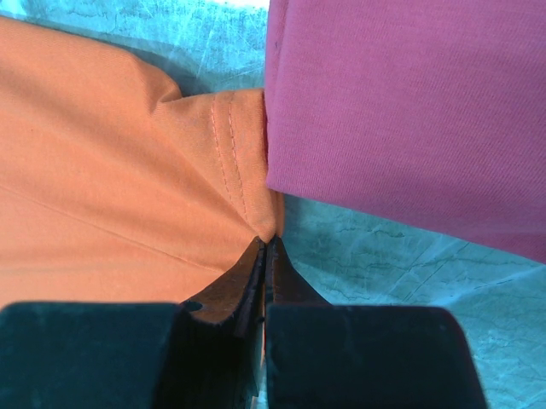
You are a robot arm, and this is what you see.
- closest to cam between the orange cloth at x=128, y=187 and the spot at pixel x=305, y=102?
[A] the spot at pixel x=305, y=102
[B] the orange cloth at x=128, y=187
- A
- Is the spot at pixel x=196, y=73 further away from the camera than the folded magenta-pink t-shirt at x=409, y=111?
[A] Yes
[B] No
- A
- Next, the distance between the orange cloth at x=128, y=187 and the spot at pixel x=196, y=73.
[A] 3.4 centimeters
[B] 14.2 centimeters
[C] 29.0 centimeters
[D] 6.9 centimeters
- D
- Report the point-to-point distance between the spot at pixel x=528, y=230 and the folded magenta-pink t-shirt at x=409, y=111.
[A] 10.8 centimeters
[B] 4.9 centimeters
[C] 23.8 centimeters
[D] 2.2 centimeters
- B
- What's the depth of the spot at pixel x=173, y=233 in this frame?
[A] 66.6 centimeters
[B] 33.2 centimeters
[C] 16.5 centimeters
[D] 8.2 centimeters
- C
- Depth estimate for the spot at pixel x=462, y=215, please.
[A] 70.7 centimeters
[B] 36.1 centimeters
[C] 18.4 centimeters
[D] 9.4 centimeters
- D
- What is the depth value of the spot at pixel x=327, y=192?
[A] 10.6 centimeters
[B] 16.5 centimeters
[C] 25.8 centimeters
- A
